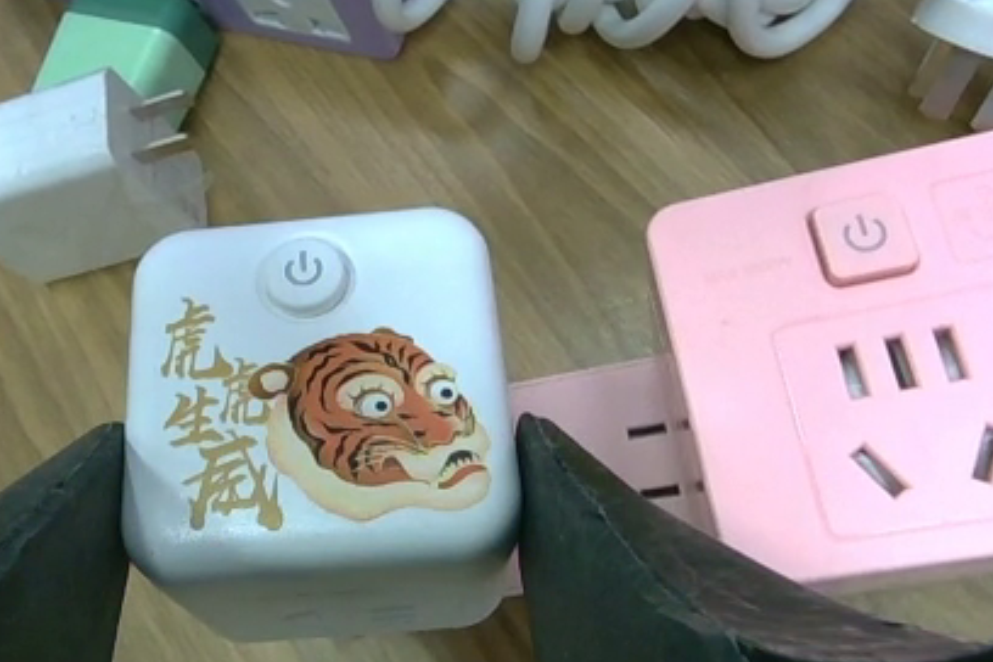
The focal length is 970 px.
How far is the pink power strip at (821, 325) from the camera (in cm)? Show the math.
Actual size: about 5.9 cm
Edges: (797, 178), (863, 584)
Size in the image = sqrt((863 - 797)^2 + (584 - 178)^2) = 411 px
Distance from the camera = focal length * actual size / size in the image = 970 * 5.9 / 411 = 13.9 cm
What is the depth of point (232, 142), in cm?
28.6
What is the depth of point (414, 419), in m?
0.135
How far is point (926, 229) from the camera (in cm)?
13.8
